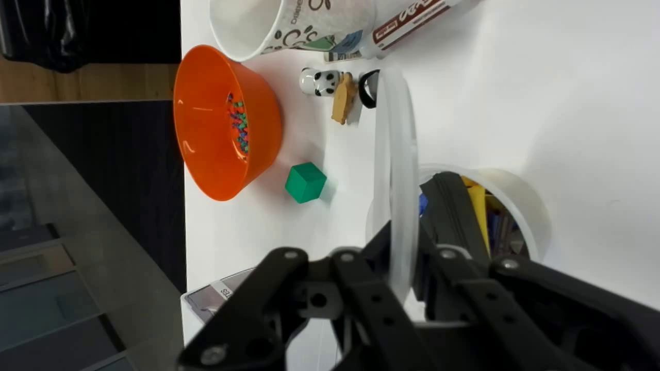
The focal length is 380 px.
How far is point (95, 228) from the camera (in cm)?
414.6
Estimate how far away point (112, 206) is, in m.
3.59
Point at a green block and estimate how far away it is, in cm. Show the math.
Position in the image: (306, 181)
Edges: (291, 168), (319, 196)
Span in pixels = √((319 − 291)² + (196 − 168)²) = 40 px
Actual span ≈ 4.4 cm
Depth = focal length × actual span ÷ span in pixels = 380 × 4.4 ÷ 40 = 41.8 cm
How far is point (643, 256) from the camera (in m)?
0.22
